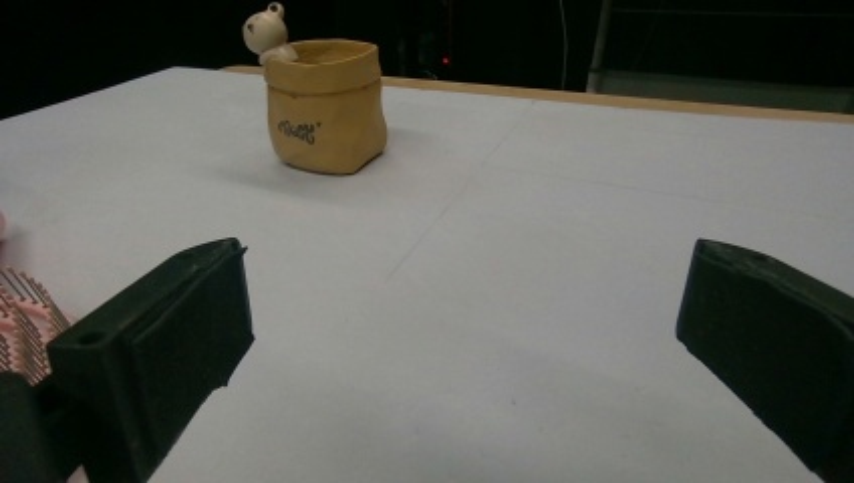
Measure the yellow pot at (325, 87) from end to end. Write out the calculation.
Real span: about 7.5 cm
Endpoints: (269, 112), (379, 103)
Apparent span = sqrt((379 - 269)^2 + (112 - 103)^2) = 110 px
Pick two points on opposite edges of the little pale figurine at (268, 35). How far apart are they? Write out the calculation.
Real span: about 2.5 cm
Endpoints: (247, 42), (285, 30)
Apparent span = sqrt((285 - 247)^2 + (42 - 30)^2) = 40 px
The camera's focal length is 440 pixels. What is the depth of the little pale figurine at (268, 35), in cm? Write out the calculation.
Depth = focal length * real span / apparent span = 440 * 2.5 / 40 = 27.5 cm
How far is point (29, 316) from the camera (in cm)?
17.5
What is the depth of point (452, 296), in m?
0.201
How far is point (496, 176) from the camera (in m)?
0.295
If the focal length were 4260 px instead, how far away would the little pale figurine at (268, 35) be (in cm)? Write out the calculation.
Depth = focal length * real span / apparent span = 4260 * 2.5 / 40 = 266.2 cm
